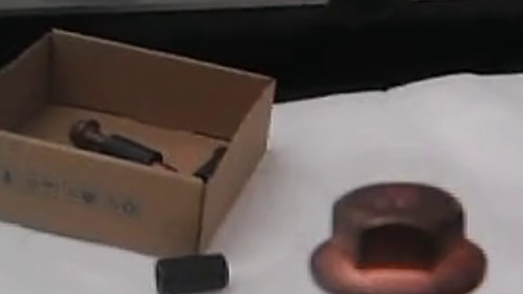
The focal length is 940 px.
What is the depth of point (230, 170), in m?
0.509
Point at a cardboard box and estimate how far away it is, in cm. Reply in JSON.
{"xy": [62, 188], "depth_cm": 46.9}
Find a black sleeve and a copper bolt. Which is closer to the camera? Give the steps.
Black sleeve: at (191, 273), depth ~ 45.1 cm
Copper bolt: at (397, 262), depth ~ 10.0 cm
Depths: 10.0 < 45.1
Closer to the camera: copper bolt
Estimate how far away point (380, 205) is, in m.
0.101
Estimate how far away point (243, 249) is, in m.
0.496
